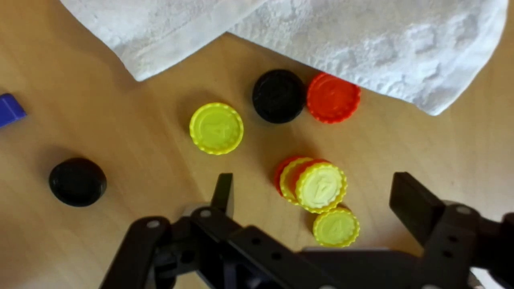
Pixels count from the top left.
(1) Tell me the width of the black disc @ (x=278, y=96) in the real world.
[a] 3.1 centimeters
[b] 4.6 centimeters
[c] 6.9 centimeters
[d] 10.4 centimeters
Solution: a
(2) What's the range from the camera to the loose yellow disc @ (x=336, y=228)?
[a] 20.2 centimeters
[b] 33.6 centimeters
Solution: a
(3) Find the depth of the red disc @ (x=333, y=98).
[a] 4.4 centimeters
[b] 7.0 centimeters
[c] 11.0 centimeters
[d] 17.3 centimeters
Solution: d
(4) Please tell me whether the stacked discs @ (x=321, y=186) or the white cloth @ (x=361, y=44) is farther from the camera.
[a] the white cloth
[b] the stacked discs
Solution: b
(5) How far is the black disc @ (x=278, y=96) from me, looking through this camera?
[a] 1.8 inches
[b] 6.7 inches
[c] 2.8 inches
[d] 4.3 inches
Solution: b
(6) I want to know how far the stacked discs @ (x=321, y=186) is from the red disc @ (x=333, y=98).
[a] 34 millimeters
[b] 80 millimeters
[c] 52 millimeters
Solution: c
